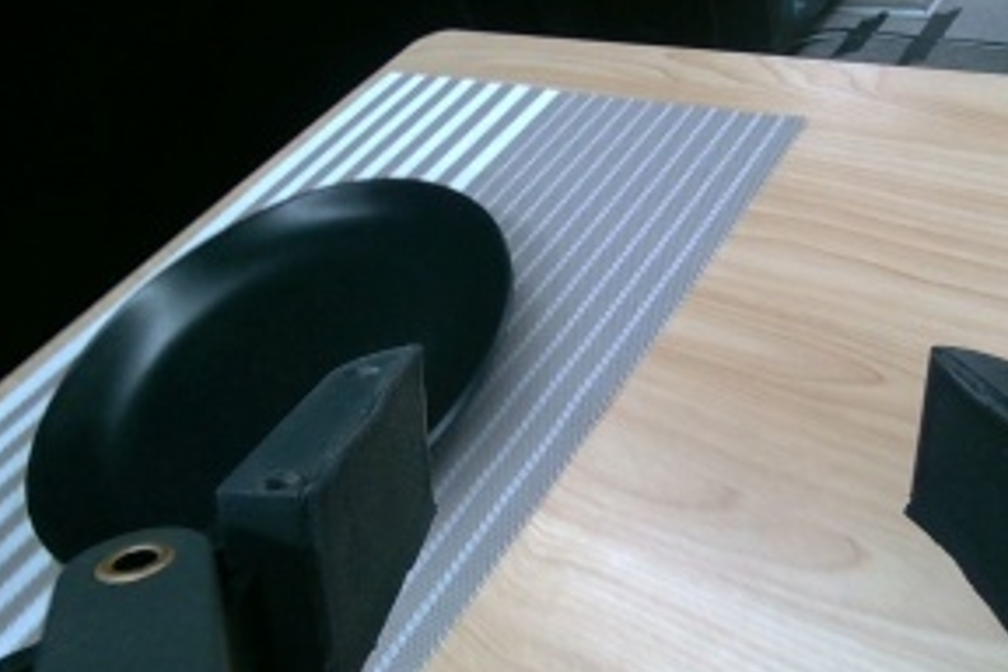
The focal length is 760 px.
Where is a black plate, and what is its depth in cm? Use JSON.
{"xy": [358, 271], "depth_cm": 36.0}
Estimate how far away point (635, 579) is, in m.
0.233
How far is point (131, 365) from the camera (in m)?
0.345
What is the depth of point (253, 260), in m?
0.377
